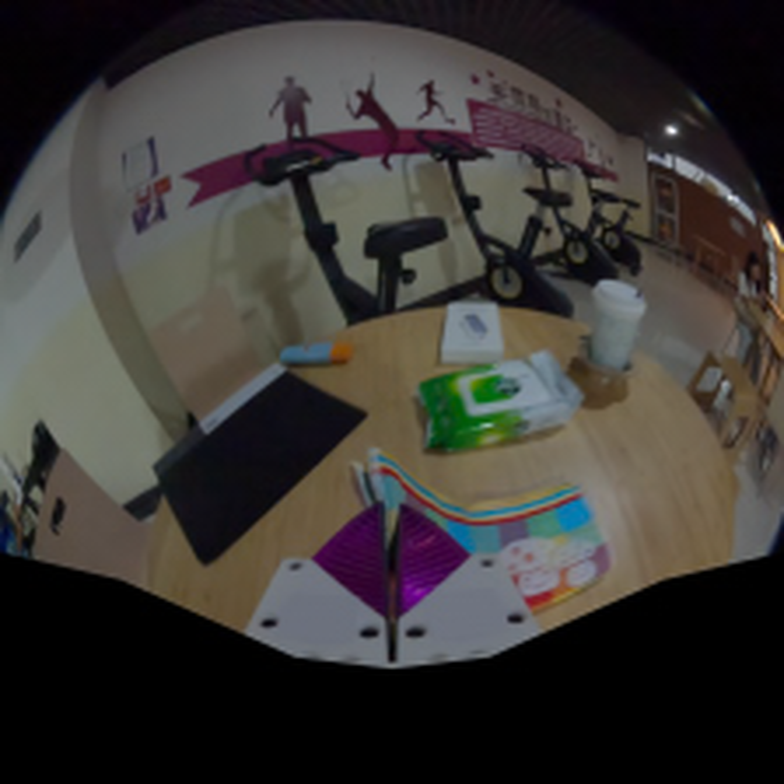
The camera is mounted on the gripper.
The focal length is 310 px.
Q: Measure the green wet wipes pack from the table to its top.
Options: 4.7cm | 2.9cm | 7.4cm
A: 4.7cm
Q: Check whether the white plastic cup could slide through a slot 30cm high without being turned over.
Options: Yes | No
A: Yes
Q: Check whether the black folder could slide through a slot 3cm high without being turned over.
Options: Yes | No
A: Yes
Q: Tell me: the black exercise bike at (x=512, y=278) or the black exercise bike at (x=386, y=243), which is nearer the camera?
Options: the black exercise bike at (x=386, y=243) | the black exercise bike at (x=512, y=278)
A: the black exercise bike at (x=386, y=243)
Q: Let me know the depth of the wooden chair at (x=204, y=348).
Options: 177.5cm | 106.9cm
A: 106.9cm
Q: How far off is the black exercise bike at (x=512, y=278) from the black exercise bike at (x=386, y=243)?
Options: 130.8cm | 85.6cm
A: 130.8cm
